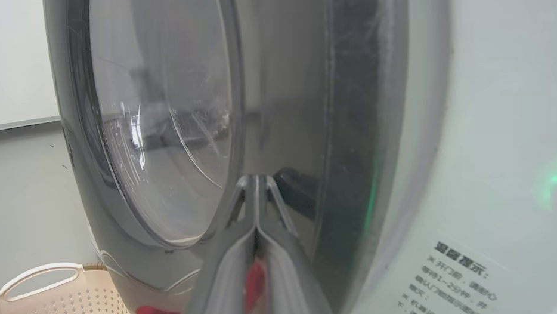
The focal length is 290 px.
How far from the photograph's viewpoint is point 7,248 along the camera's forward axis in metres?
0.582

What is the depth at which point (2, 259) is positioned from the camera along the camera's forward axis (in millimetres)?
550

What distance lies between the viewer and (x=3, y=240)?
0.598 metres

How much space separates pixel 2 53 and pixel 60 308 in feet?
2.729

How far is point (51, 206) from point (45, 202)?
0.099ft

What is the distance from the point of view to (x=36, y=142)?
1.062 m

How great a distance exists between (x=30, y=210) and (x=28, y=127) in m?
0.689

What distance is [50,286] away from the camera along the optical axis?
0.393m

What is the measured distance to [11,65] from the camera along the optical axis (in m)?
0.822

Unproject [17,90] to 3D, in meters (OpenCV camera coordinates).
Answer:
(-0.846, -0.222, 0.859)

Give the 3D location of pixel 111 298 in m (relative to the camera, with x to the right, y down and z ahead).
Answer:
(-0.273, 0.231, 0.429)

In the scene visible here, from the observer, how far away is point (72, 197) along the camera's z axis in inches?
31.18

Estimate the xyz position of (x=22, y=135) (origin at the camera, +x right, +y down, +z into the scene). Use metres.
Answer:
(-1.068, -0.097, 1.097)

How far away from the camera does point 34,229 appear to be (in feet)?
2.143

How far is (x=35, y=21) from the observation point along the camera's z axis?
83.3 centimetres
